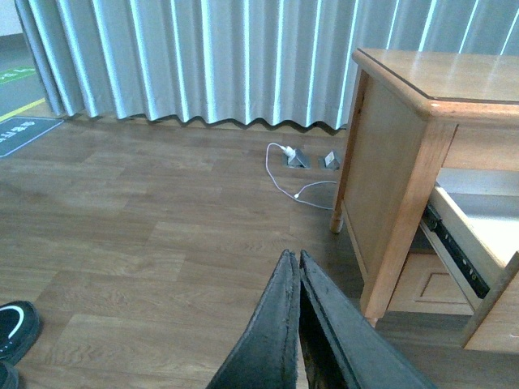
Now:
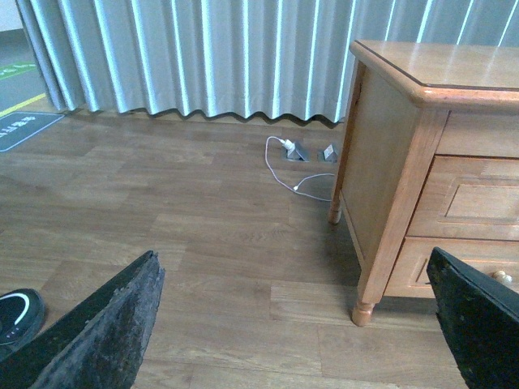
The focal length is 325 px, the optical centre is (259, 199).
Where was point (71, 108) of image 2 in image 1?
[70, 113]
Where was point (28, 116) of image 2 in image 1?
[28, 121]
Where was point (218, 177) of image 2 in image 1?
[218, 185]
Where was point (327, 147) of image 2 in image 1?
[328, 154]
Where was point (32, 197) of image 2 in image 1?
[29, 204]
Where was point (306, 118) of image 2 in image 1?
[306, 125]
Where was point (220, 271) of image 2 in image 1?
[219, 281]
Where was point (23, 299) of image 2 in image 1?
[17, 312]
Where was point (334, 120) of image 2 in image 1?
[335, 127]
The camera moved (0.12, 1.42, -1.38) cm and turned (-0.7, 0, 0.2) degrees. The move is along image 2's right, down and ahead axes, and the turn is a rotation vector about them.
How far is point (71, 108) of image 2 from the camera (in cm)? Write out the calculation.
Same point in image 1: (70, 113)
Lens distortion: small
Without the rotation = (70, 113) rotated by (0.7, 0, -0.2) degrees = (69, 109)
Disparity in x = 69 − 71 = -2 px, too small to triangulate
Depth ≈ 171.5 cm
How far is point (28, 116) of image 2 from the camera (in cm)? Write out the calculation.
Same point in image 1: (28, 121)
Lens distortion: small
Without the rotation = (28, 121) rotated by (0.7, 0, -0.2) degrees = (27, 118)
Disparity in y = 118 − 116 = 2 px, too small to triangulate
Depth ≈ 172.8 cm
